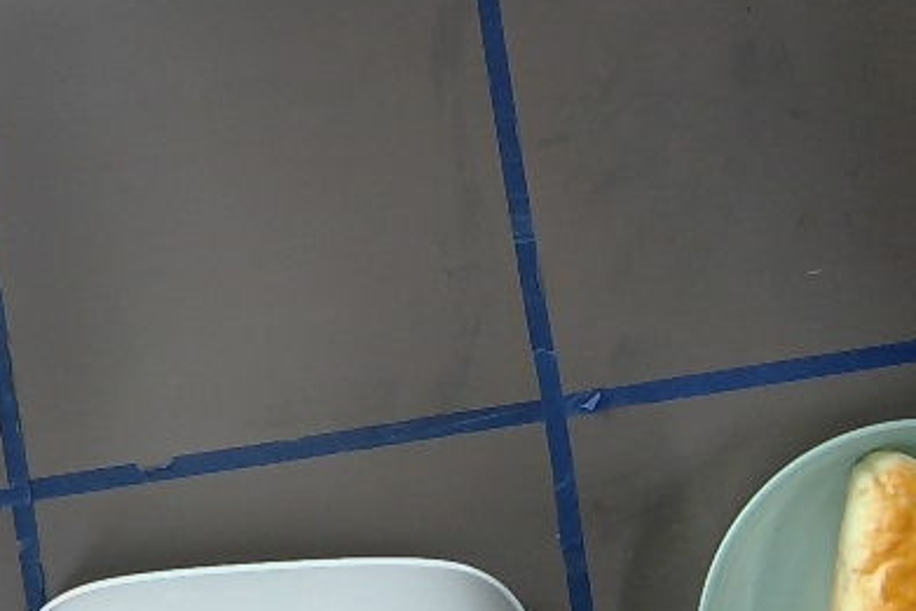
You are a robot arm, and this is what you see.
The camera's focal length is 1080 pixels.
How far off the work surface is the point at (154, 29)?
0.0 inches

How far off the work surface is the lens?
19.5 inches

